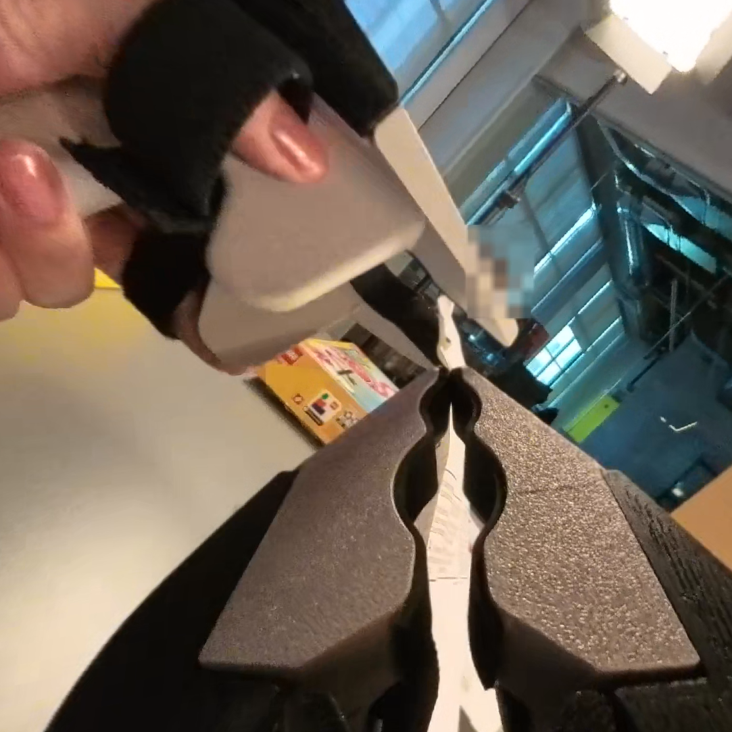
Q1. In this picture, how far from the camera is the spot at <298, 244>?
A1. 12.5 centimetres.

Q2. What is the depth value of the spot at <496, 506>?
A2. 9.4 centimetres.

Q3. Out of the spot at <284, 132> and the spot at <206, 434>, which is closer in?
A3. The spot at <284, 132>.

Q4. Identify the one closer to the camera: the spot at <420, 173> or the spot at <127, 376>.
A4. The spot at <420, 173>.

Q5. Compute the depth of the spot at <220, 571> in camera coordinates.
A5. 7.9 centimetres.

